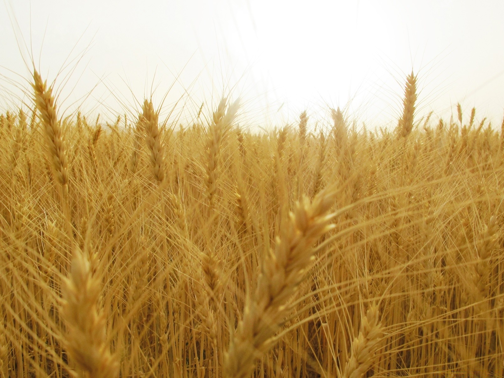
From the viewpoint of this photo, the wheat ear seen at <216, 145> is 29 cm away.
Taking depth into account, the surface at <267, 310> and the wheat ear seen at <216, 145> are 18 cm apart.
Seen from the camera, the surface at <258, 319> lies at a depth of 13 cm.
